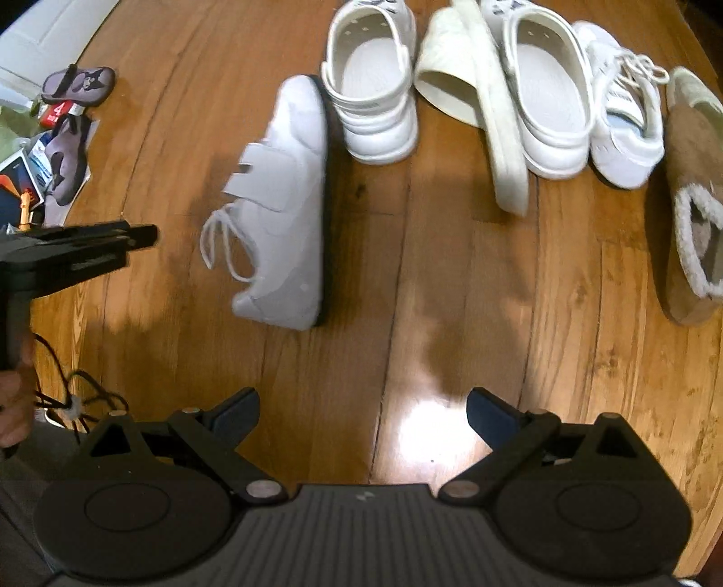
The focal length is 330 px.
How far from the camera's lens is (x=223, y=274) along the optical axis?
14.20 inches

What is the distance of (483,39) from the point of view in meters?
0.214

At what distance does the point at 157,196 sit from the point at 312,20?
348mm

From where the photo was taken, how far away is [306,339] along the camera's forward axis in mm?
332

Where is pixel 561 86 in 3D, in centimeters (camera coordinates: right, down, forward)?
(19.6, -22.1, 23.7)

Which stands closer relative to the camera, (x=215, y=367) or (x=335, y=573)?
(x=335, y=573)

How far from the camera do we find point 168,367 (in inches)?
14.76

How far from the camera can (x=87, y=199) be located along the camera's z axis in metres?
0.449

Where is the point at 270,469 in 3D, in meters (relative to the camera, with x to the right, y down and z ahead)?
(-0.102, 0.176, 0.337)

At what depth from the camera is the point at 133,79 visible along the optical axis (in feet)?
1.493

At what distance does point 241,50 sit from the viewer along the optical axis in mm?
386

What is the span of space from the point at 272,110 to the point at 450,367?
1.197 ft

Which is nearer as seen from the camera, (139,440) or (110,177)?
(139,440)

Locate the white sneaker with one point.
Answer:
(283, 203)

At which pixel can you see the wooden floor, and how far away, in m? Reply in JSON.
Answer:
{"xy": [452, 280], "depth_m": 0.303}

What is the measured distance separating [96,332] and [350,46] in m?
0.536

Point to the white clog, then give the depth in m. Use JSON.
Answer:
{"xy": [372, 86], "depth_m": 0.272}

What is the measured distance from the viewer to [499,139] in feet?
0.743

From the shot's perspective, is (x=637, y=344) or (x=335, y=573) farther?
(x=637, y=344)

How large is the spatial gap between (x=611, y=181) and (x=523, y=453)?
333mm
